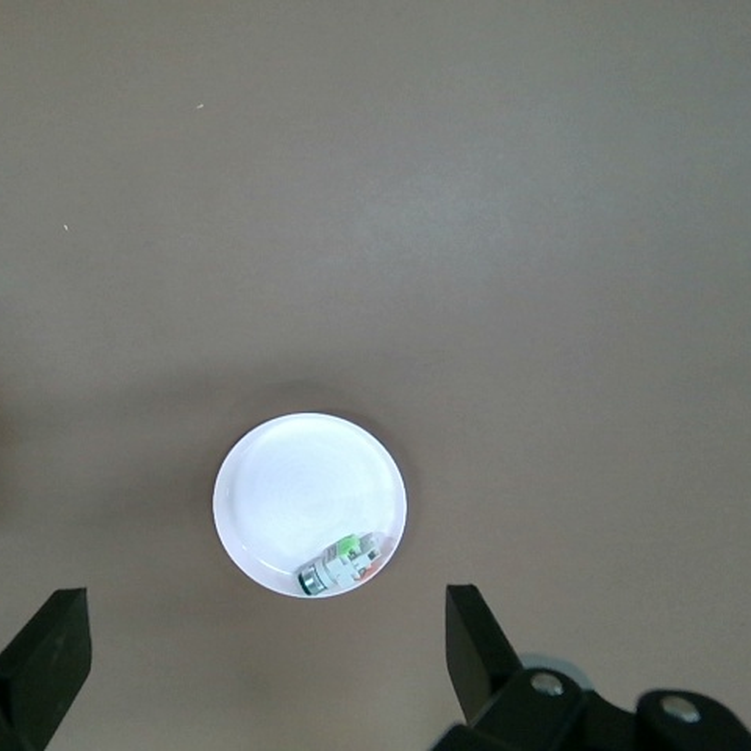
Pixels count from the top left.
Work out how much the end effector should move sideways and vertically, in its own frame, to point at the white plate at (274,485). The sideways and vertical offset from the gripper's axis to the white plate at (274,485) is 1.7 cm to the left and 9.4 cm down.
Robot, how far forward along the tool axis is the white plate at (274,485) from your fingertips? Counting only the direction the gripper points, the white plate at (274,485) is ahead of the jaw tips by 41.7 cm.
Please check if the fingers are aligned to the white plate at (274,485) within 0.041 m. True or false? False
